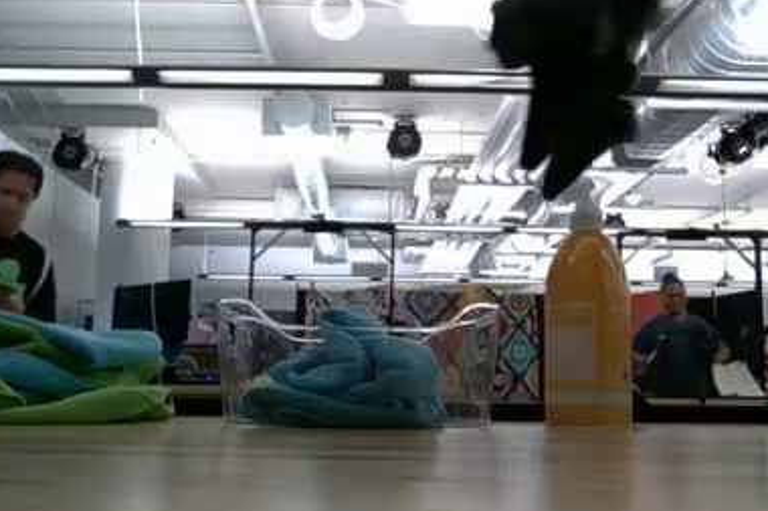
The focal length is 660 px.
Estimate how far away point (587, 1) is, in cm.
37.2
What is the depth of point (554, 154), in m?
0.49
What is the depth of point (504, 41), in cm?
48.4
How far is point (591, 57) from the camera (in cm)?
39.9
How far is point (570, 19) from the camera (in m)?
0.38
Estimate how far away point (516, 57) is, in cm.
50.4
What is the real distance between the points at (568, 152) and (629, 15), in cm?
9.7
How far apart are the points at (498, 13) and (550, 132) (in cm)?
10.1
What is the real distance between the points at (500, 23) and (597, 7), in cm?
11.5
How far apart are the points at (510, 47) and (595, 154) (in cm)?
10.2
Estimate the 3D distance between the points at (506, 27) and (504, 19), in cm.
0.6
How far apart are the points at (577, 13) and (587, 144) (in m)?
0.13
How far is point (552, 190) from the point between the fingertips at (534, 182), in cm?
2.7
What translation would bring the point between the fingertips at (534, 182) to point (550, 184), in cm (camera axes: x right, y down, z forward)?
1.7, -0.3, 2.1
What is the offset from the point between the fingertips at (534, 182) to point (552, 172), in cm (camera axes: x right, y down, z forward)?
1.9, -1.2, 2.2
